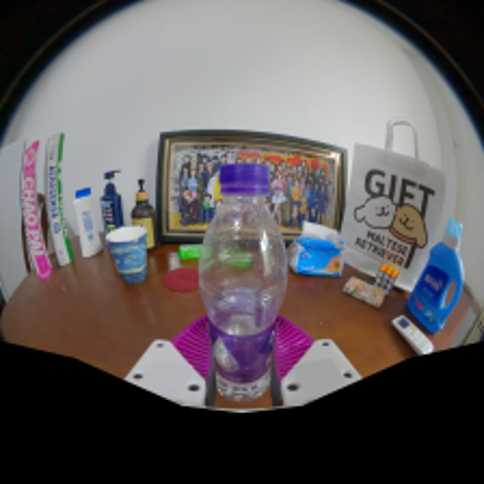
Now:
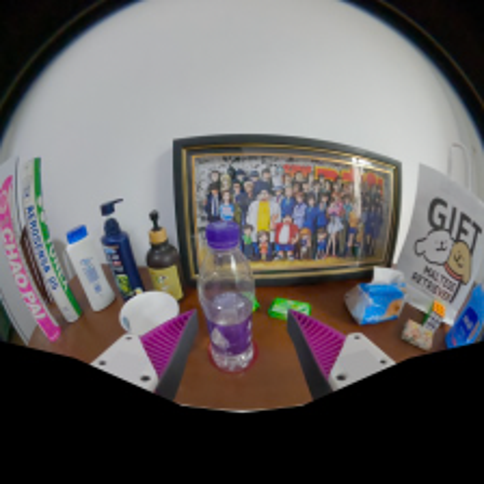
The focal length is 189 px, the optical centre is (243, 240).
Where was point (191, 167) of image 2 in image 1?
[171, 152]
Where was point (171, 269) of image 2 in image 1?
[148, 220]
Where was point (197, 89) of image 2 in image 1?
[181, 97]
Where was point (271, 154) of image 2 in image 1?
[229, 143]
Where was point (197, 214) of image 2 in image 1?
[172, 187]
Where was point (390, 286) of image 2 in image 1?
[324, 241]
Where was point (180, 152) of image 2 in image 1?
[164, 141]
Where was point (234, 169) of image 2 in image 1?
[201, 154]
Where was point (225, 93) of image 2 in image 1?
[201, 101]
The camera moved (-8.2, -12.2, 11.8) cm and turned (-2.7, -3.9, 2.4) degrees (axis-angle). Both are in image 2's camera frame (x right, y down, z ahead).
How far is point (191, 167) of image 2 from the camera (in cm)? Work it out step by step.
Match in image 1: (171, 152)
Lens distortion: too large to triangulate
Depth by eye ≈ 37.5 cm
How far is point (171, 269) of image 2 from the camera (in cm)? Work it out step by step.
Match in image 1: (148, 220)
Lens distortion: too large to triangulate
Depth by eye ≈ 35.2 cm
